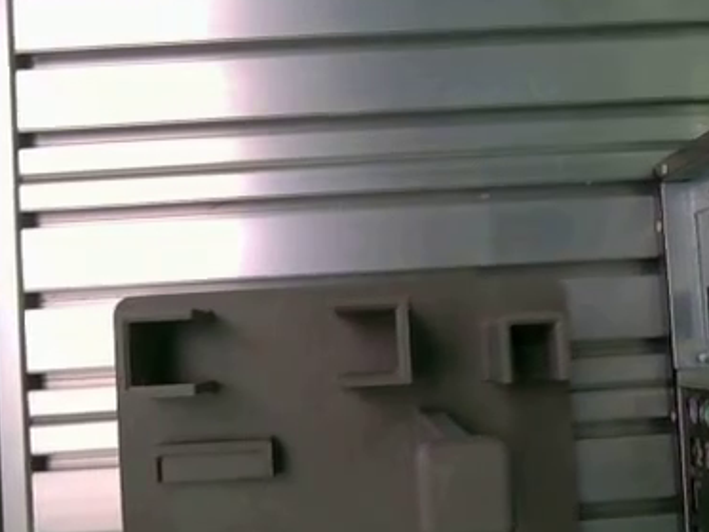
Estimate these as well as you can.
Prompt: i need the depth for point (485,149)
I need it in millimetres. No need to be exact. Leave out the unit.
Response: 377

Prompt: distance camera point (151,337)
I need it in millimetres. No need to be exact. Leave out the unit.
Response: 350

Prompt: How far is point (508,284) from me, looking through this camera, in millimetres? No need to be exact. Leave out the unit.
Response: 365

